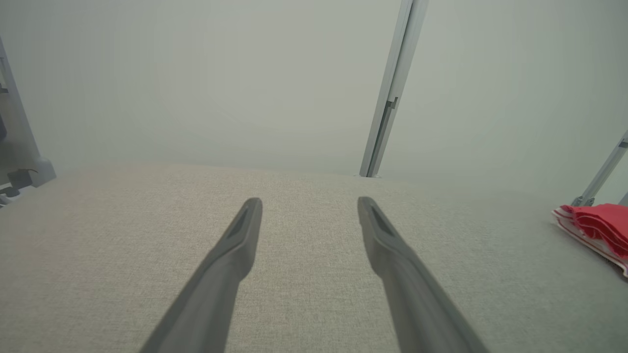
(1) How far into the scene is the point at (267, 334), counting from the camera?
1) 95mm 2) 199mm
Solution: 2
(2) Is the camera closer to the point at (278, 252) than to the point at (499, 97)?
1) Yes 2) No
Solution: 1
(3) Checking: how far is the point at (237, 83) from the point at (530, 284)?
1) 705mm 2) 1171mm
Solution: 1
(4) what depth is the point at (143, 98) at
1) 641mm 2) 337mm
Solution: 1
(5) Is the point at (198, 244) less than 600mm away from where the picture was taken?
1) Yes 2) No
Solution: 1
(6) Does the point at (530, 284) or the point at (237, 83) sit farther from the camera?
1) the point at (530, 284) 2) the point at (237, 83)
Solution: 2
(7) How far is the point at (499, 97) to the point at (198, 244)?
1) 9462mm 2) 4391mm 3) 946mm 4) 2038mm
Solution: 3
